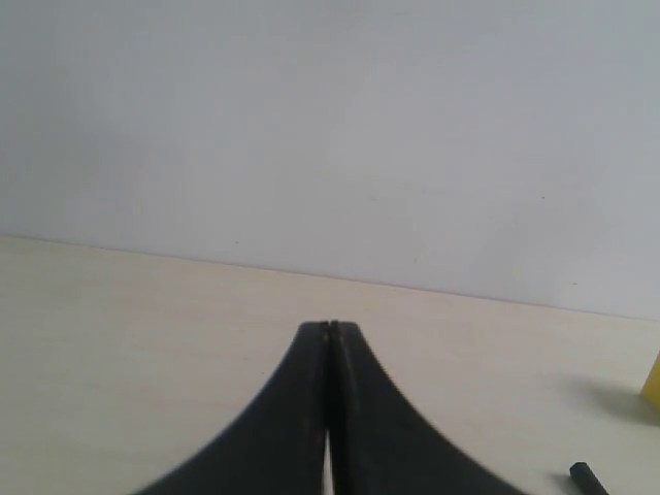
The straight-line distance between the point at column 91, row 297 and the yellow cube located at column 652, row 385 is 0.622 m.
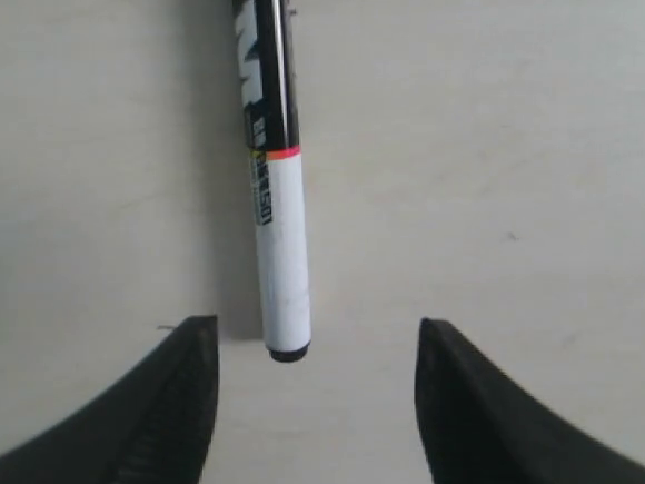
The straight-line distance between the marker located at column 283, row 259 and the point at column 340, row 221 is 0.024 m.
